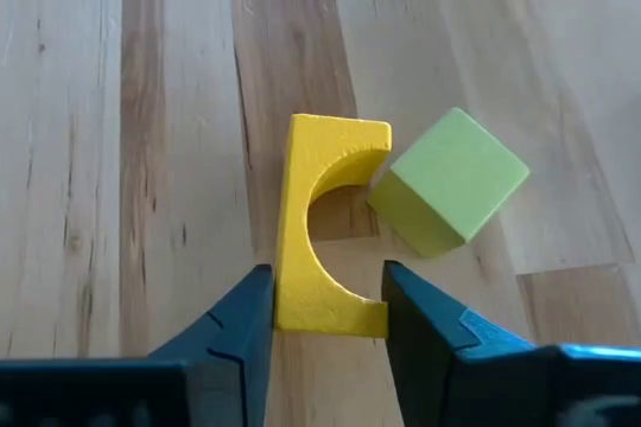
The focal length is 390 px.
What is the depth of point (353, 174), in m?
0.12
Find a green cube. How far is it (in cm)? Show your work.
Location: (450, 182)
Endpoints: (399, 234), (494, 139)
Apparent size = √((494 - 399)² + (234 - 139)²) = 134 px
True size ≈ 4.1 cm
Depth = focal length × true size / apparent size = 390 × 4.1 / 134 = 11.9 cm
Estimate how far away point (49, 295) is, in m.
0.12
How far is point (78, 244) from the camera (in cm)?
13.0
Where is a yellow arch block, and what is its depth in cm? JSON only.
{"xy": [340, 147], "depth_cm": 10.8}
